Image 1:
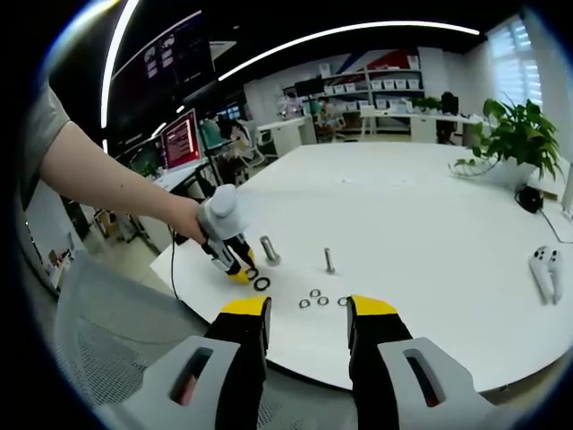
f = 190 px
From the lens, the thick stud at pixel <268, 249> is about 377 millimetres away.
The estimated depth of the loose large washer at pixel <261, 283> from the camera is 354 millimetres.
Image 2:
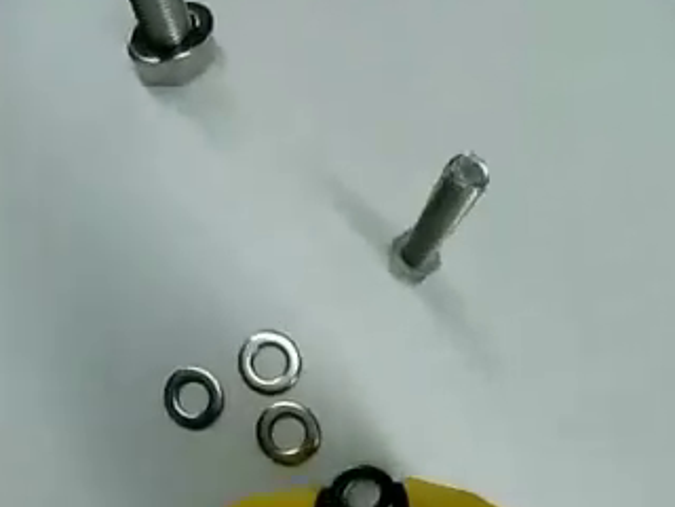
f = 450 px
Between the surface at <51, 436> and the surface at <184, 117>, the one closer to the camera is the surface at <51, 436>.
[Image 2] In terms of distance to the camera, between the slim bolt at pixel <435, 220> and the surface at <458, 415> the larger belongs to the surface at <458, 415>.
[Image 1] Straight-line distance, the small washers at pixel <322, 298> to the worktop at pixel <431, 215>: 342 millimetres.
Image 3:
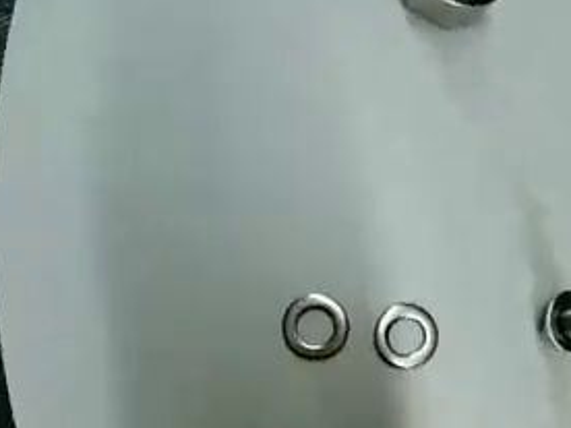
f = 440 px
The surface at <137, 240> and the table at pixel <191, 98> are 52 millimetres apart.
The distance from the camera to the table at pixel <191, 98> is 147 millimetres.
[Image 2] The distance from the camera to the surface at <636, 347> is 138 millimetres.
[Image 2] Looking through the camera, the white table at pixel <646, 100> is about 176 millimetres away.
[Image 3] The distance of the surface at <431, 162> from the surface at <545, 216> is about 43 millimetres.
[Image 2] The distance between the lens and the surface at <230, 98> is 162 millimetres.
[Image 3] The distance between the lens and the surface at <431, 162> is 135 millimetres.
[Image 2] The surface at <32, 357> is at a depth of 129 millimetres.
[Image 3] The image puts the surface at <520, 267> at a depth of 124 millimetres.
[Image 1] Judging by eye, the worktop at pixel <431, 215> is 403 millimetres from the camera.
